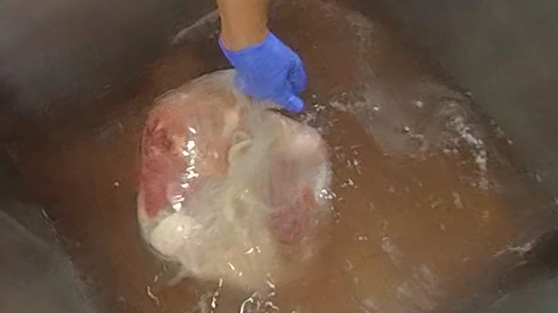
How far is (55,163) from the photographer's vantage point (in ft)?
2.318

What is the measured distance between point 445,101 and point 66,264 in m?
0.607

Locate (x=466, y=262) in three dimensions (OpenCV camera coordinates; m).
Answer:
(0.262, 0.149, 0.651)

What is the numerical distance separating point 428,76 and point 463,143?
0.117 metres

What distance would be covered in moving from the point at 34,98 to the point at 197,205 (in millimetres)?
305

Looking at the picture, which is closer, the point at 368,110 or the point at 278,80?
the point at 278,80

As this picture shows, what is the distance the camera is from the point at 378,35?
75.2cm

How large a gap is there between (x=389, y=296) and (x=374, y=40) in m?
0.389

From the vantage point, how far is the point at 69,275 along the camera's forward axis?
0.647 m

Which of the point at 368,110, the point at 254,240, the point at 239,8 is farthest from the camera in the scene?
the point at 368,110

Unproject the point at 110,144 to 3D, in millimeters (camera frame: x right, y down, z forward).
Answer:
(-267, -19, 741)

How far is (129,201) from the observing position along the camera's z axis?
725 millimetres

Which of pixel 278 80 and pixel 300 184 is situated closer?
pixel 278 80

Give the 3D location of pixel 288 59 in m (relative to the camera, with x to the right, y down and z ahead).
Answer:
(0.011, -0.114, 0.550)

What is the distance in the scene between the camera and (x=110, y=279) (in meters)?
0.671

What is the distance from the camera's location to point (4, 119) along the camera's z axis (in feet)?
2.222

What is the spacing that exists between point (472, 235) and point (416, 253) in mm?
82

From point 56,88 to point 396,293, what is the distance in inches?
23.27

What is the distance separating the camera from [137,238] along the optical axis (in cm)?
70.8

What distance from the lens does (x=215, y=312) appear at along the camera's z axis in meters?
0.637

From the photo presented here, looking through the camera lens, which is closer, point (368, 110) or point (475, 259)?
point (475, 259)

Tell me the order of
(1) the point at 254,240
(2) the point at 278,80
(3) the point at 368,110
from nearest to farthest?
(2) the point at 278,80, (1) the point at 254,240, (3) the point at 368,110

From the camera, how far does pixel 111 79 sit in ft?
2.456
